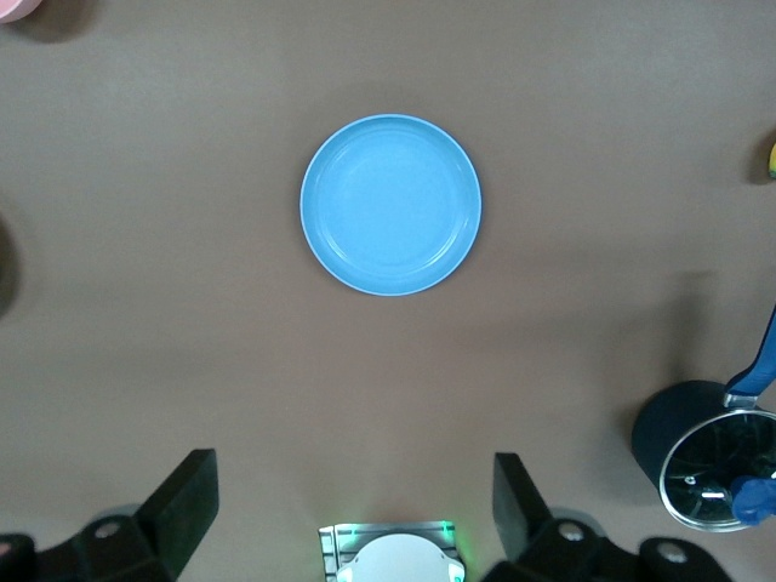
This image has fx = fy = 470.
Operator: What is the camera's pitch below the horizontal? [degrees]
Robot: 73 deg
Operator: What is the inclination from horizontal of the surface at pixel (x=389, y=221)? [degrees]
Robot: 1 deg
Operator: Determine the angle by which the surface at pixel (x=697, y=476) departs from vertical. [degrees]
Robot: 81 deg
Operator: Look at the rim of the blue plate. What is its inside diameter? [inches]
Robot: 7 inches
